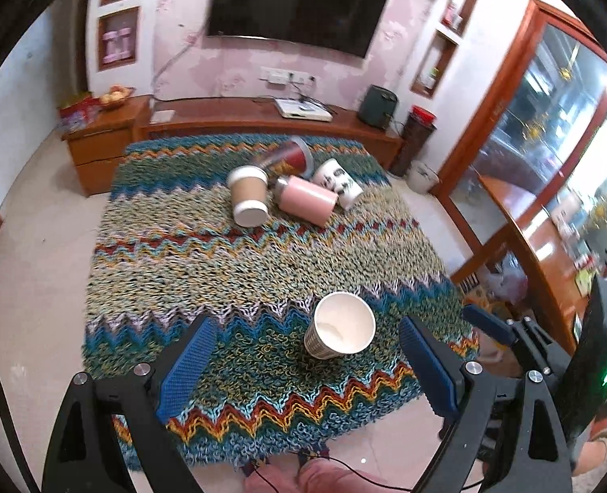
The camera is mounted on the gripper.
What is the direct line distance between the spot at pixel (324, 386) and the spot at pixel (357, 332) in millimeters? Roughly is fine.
96
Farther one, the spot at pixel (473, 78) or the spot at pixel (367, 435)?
spot at pixel (473, 78)
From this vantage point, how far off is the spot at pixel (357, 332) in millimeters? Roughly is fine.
259
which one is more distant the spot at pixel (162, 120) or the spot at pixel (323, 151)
spot at pixel (162, 120)
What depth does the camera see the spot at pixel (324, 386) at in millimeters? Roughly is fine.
285
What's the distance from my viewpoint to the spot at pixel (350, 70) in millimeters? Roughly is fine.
1443
